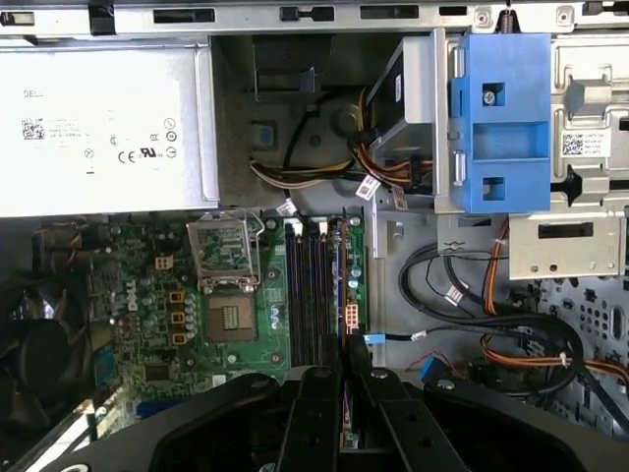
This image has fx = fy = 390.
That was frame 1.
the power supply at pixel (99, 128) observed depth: 18.3 centimetres
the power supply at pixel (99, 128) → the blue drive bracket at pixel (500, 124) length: 18.9 centimetres
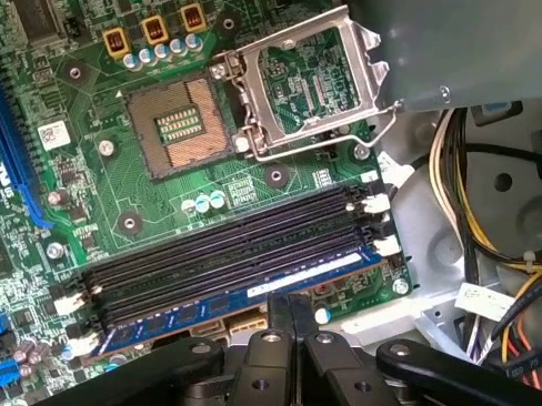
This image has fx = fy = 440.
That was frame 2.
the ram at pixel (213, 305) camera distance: 20.0 centimetres
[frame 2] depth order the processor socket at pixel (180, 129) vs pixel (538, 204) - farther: Pixel (538, 204)
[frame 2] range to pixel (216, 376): 10.9 centimetres
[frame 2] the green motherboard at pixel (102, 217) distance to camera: 21.0 centimetres
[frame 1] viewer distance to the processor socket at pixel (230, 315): 33.6 centimetres
